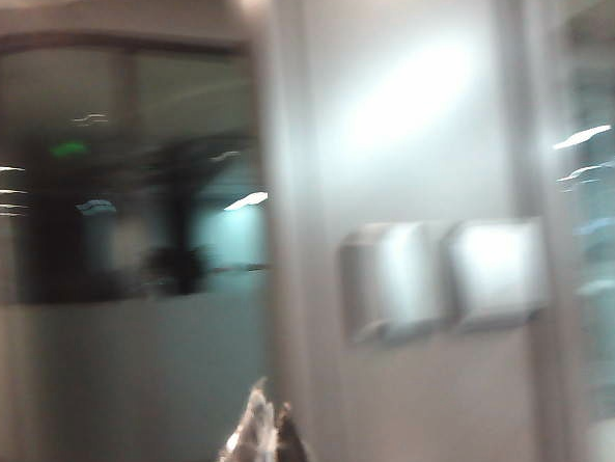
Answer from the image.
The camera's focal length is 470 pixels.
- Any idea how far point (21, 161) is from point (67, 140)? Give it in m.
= 0.27
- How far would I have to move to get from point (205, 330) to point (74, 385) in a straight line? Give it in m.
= 0.74
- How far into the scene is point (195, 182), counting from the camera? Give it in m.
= 2.87
